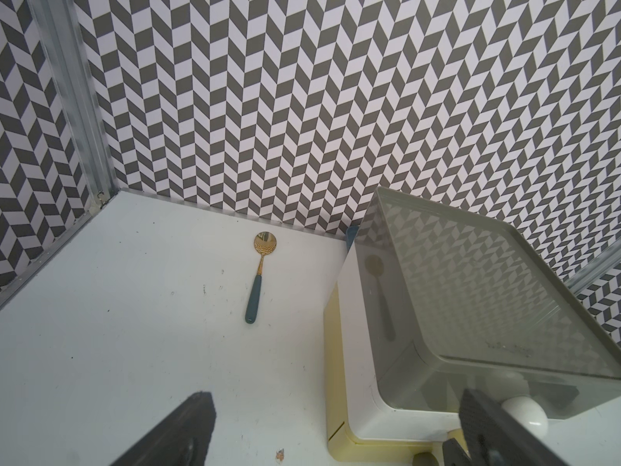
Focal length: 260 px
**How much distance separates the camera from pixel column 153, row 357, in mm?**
319 millimeters

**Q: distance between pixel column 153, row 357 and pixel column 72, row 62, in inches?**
16.1 inches

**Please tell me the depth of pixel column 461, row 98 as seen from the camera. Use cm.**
45.2 centimeters

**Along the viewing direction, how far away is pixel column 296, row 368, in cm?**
34.9 centimeters

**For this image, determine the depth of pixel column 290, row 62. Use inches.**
16.6 inches

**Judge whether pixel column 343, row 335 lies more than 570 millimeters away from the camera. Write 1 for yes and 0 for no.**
0

